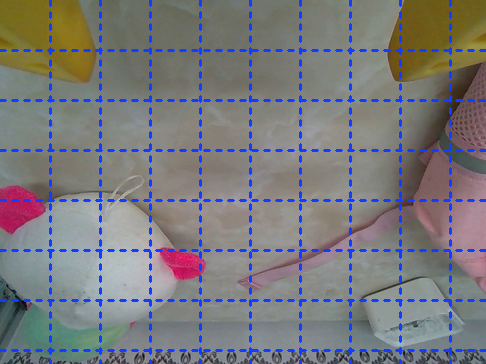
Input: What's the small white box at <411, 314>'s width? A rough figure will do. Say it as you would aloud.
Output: three inches
